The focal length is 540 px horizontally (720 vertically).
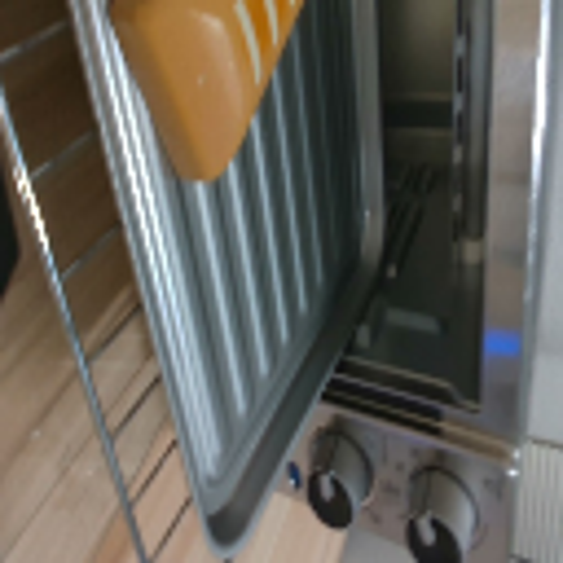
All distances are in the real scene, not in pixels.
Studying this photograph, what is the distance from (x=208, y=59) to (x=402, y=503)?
23.1cm

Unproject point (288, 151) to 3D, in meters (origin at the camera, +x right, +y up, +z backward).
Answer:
(0.003, 0.049, -0.277)

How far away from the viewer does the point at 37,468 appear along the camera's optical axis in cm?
27.4

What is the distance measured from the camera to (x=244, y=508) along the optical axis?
0.824ft

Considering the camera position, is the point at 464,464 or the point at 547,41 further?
the point at 464,464

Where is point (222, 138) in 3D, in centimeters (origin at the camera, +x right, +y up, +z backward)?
(-2.2, 3.9, -19.8)

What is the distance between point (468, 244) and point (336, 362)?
12.2cm

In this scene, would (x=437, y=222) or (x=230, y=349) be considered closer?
(x=230, y=349)

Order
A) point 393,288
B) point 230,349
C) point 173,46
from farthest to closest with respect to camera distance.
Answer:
point 393,288 > point 230,349 > point 173,46

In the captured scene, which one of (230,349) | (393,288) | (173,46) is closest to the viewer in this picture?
(173,46)

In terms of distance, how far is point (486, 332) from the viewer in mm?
266

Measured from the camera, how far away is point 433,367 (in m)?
0.311

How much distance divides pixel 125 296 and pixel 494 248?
20.9 centimetres

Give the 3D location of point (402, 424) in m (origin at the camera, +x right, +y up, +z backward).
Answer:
(0.067, -0.061, -0.306)

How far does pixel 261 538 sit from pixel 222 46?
0.376 metres

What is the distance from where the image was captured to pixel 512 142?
22.7cm

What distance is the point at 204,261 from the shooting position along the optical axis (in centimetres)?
22.9

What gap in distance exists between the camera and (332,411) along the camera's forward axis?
32.7 centimetres

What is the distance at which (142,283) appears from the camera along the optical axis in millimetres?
198

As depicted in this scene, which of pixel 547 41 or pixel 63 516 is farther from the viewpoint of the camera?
pixel 63 516

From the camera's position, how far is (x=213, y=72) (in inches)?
7.34

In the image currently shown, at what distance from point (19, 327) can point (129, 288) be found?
0.263 ft
